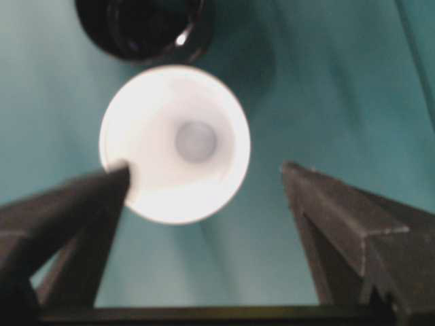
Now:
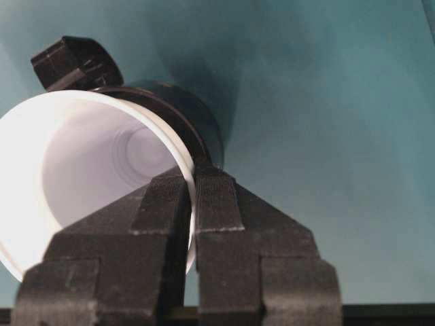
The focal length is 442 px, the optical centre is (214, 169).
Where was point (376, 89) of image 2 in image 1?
out of view
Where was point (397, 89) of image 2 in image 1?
out of view
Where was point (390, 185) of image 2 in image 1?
[349, 63]
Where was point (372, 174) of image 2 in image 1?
[335, 53]
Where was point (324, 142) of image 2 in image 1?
[297, 24]
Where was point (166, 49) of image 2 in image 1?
out of view
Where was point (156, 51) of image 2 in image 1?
out of view
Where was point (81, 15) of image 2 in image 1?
out of view
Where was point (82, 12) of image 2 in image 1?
out of view
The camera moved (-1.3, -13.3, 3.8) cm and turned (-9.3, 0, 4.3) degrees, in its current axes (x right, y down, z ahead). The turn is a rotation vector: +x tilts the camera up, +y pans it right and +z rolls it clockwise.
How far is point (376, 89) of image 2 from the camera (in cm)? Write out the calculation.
In image 1: out of view, so can't triangulate
Depth ≈ 22.7 cm
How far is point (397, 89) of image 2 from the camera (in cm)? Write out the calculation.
In image 1: out of view, so can't triangulate
Depth ≈ 22.6 cm
